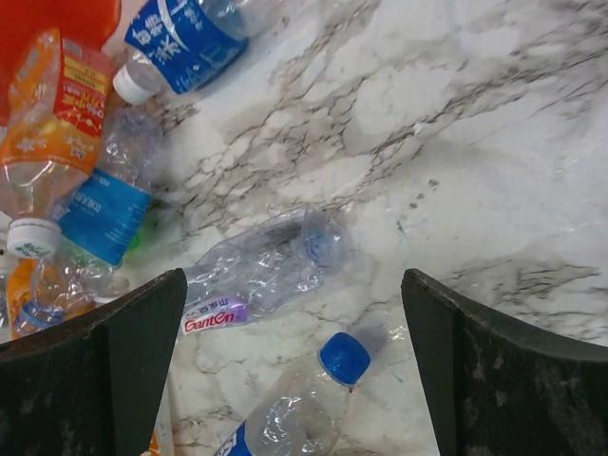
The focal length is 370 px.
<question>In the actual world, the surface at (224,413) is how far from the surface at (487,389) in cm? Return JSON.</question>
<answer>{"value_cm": 29.7}</answer>
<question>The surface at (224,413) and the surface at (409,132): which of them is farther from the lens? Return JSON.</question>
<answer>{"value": "surface at (224,413)"}</answer>
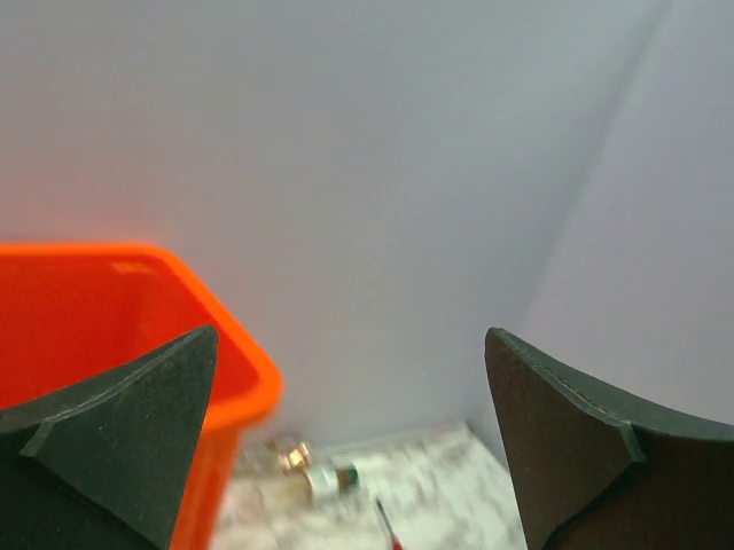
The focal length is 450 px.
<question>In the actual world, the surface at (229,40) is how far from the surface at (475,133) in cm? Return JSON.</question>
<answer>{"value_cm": 36.2}</answer>
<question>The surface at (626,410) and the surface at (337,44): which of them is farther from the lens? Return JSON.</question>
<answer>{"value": "surface at (337,44)"}</answer>
